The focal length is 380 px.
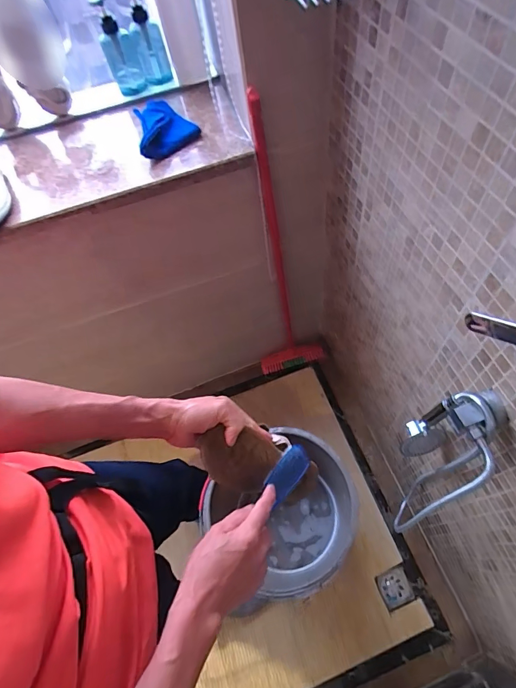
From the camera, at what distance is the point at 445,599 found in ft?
3.315

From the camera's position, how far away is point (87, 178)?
2.456 ft

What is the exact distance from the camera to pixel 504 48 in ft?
1.074

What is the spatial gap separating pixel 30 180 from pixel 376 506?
1.223 m

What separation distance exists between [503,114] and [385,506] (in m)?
1.133

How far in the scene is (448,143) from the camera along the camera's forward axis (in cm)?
43.2

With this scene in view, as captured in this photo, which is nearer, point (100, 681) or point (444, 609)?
point (100, 681)

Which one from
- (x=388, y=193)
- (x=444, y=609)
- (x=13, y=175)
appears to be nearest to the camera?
(x=388, y=193)

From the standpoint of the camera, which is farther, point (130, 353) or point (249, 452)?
point (130, 353)

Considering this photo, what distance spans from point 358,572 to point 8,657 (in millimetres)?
1088

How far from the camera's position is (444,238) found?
1.697 feet

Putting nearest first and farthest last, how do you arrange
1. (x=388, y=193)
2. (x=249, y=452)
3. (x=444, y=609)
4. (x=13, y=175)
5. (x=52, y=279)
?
(x=249, y=452), (x=388, y=193), (x=13, y=175), (x=52, y=279), (x=444, y=609)

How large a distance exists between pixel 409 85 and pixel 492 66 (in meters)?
0.141

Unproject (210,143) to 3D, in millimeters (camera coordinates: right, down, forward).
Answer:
(-85, -382, 737)

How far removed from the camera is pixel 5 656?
246 mm

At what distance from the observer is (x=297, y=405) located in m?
1.412

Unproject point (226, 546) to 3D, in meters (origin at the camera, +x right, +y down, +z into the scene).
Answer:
(-0.032, 0.229, 0.430)

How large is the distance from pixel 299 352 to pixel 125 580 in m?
1.122

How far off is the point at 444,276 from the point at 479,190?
0.149 m

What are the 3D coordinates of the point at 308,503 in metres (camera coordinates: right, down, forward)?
(0.111, 0.340, 0.791)

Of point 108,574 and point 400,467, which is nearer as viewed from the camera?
point 108,574

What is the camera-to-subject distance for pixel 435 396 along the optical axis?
0.713 meters

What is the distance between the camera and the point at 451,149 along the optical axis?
432mm
